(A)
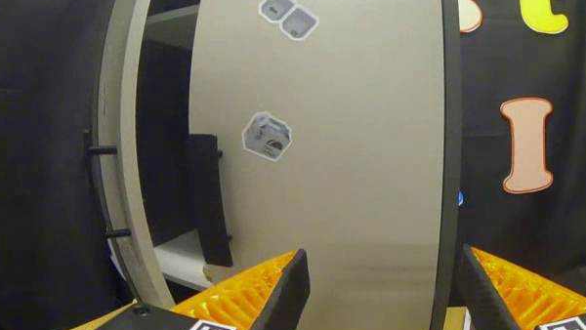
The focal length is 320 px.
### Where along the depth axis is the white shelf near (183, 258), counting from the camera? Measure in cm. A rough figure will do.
~53 cm.

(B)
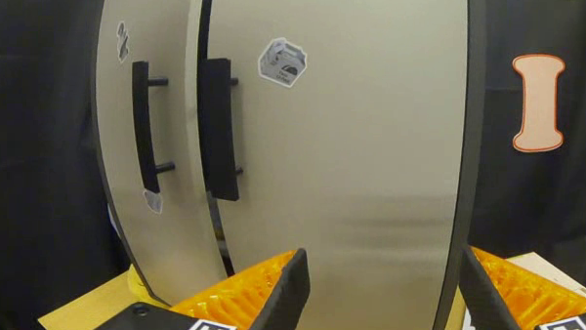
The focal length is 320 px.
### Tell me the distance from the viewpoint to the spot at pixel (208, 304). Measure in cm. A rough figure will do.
~10 cm.

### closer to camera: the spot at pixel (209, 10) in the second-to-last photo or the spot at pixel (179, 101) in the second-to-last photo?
The spot at pixel (209, 10) in the second-to-last photo.

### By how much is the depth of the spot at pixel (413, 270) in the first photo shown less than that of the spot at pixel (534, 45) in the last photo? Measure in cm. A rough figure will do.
30 cm.

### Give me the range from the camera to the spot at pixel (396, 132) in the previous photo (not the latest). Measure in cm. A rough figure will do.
~25 cm.

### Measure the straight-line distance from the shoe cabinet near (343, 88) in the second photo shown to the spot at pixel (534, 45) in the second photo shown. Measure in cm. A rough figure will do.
~71 cm.

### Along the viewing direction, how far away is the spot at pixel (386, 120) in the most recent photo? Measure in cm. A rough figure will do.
~24 cm.

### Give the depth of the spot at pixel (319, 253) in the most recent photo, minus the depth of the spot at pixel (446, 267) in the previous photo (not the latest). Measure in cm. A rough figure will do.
5 cm.

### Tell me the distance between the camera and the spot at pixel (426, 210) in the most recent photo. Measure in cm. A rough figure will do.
~26 cm.

